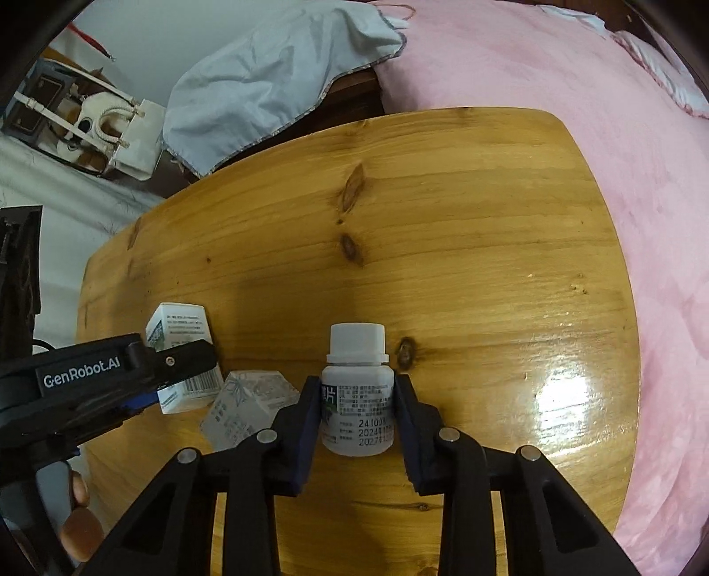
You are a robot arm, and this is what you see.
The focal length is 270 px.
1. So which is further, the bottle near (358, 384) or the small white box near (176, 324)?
the small white box
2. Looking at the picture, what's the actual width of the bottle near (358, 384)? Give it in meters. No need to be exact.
roughly 0.03 m
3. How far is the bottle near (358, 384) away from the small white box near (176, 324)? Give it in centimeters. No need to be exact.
roughly 12 cm
